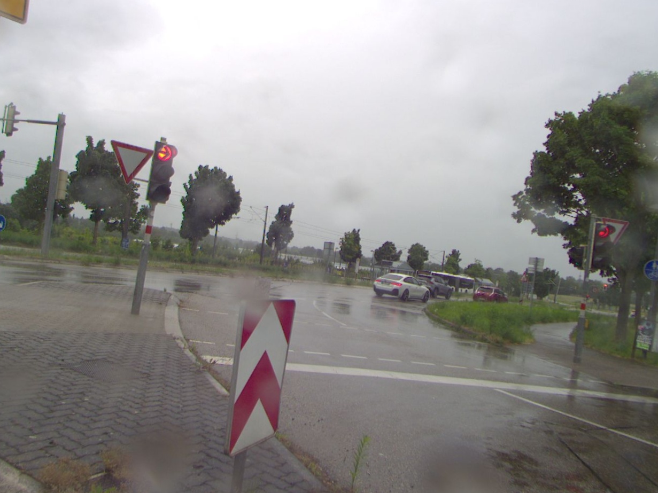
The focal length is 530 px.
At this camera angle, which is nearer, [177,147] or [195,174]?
[177,147]

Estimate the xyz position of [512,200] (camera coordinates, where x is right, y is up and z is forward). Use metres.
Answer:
(7.26, 1.76, 21.54)

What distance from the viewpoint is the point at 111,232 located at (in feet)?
196

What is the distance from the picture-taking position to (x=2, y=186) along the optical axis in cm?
3741

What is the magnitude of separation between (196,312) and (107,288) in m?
2.55

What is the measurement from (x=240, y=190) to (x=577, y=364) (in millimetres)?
40610

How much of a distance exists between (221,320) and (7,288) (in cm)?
469

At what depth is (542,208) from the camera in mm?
21013

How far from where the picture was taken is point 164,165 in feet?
32.4

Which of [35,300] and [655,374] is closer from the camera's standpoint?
[35,300]

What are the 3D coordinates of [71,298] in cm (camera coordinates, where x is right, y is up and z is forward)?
(-560, -108, 1109)

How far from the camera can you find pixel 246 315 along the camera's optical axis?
13.1 m

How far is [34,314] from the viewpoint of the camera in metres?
8.30

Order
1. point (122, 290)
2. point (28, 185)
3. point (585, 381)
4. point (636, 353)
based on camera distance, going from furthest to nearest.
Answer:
1. point (28, 185)
2. point (636, 353)
3. point (122, 290)
4. point (585, 381)

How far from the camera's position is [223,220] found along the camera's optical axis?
169 ft

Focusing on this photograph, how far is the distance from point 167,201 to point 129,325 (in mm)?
2501

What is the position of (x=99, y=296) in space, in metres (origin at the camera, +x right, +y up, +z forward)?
(-5.36, -1.11, 11.92)

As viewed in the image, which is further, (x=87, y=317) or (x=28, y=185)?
(x=28, y=185)

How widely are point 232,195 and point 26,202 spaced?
2230 centimetres

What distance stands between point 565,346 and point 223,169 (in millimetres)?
38970

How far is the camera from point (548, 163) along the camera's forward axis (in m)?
19.6

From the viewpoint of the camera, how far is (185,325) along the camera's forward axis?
10.2m

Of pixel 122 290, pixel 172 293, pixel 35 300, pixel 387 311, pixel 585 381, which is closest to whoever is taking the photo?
pixel 35 300
